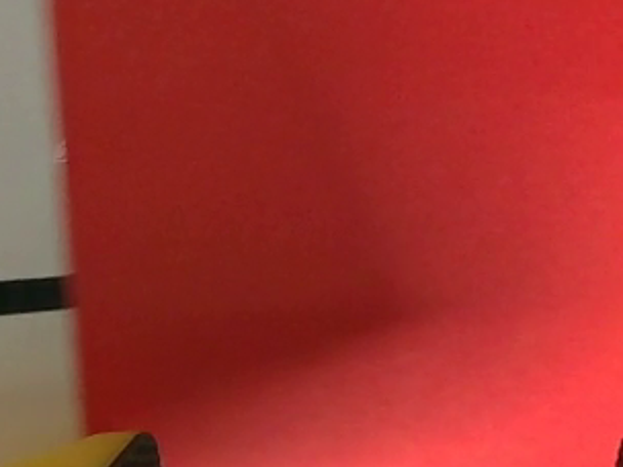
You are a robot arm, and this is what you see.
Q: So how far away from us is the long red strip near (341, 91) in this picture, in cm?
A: Roughly 10.8 centimetres.
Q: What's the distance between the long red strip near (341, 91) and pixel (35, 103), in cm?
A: That's roughly 3.8 centimetres.
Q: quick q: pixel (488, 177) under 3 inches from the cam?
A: no
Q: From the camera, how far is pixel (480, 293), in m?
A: Looks like 0.123 metres.
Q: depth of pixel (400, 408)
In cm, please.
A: Approximately 12.0 centimetres.
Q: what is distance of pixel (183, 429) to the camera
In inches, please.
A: Roughly 4.2 inches.
